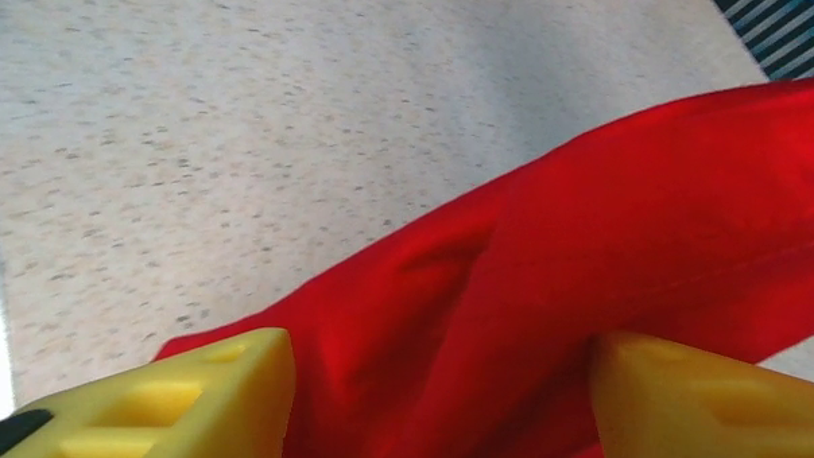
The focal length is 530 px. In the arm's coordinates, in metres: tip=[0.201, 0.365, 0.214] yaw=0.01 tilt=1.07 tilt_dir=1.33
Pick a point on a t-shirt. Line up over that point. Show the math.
T-shirt: pixel (647, 221)
Spot straight below the gripper: (269, 435)
Error right in the image ~ 0.024 m
Error up in the image ~ 0.017 m
Image right, in the arm's axes = (cos(yaw), sin(yaw)) = (cos(0.01), sin(0.01)) = (1.000, 0.010)
Image up, in the arm's axes = (-sin(yaw), cos(yaw)) = (-0.010, 1.000)
Move = error right * image right + error up * image up = 0.024 * (1.000, 0.010) + 0.017 * (-0.010, 1.000) = (0.024, 0.017) m
Goal = tip + move = (0.201, 0.365) + (0.024, 0.017) = (0.225, 0.382) m
Distance to move = sqrt(0.024**2 + 0.017**2) = 0.029 m
Lined up before the move (within 0.02 m)? 0.029 >= 0.02, so no
